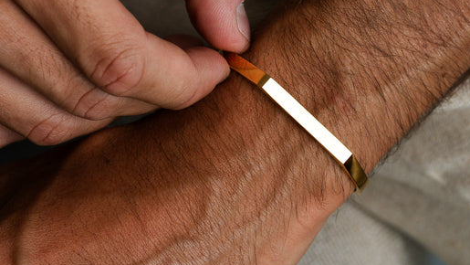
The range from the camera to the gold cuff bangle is 10.7 inches.
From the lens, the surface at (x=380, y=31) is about 11.0 inches away.
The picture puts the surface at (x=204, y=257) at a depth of 10.7 inches.
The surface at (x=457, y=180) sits 12.3 inches from the camera.
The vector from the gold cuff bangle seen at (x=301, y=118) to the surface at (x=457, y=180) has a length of 2.9 inches.
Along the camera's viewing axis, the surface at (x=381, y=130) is 11.2 inches out.
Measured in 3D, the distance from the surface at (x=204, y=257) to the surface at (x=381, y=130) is 2.7 inches.
